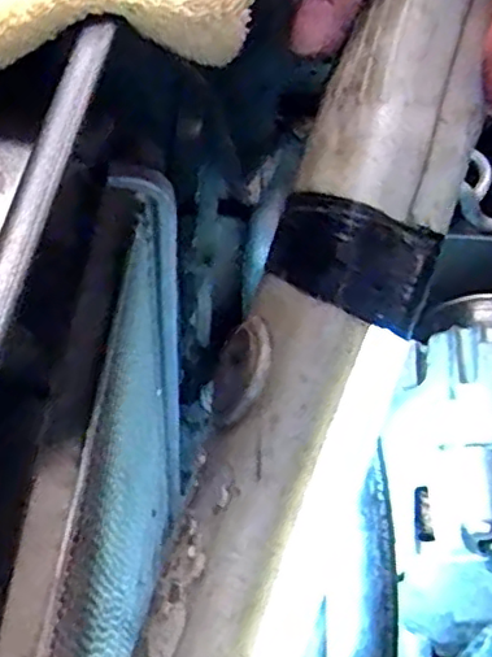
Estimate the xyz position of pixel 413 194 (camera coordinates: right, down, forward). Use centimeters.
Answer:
(4.3, -3.5, 20.4)

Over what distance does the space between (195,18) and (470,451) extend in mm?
197

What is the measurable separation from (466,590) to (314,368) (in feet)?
0.45

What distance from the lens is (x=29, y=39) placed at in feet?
0.52

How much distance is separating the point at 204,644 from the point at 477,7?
185 mm

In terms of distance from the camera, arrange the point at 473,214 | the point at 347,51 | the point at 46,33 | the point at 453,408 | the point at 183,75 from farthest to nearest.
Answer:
1. the point at 473,214
2. the point at 183,75
3. the point at 453,408
4. the point at 347,51
5. the point at 46,33

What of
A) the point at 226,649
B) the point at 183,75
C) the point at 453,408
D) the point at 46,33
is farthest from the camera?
the point at 183,75

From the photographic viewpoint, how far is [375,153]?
20.5cm

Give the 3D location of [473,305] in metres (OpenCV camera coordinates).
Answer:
(0.109, -0.011, 0.381)

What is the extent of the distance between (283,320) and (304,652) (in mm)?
100

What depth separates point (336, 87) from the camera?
0.724 ft

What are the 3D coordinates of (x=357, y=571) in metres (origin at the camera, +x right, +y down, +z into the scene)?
(0.033, 0.073, 0.230)

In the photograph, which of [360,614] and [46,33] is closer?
[46,33]

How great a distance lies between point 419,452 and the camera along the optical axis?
31.3cm

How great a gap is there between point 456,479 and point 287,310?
0.415 feet

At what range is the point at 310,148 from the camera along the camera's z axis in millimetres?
225

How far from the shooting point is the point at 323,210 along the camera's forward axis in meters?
0.21

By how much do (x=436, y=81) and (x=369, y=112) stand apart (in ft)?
0.06

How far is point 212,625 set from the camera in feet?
0.65

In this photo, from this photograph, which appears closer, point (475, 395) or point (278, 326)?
point (278, 326)

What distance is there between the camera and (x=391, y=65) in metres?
0.21

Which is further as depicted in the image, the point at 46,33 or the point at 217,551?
the point at 217,551

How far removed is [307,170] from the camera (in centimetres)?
22.2
